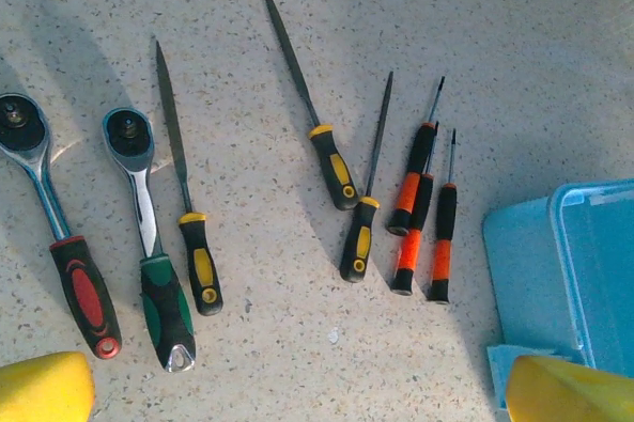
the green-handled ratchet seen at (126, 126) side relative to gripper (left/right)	left
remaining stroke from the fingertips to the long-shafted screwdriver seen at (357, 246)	179 mm
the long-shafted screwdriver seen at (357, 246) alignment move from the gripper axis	right: 40 mm, then down: 69 mm
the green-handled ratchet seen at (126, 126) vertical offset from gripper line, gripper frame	up: 16 mm
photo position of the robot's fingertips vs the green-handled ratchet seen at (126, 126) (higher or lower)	lower
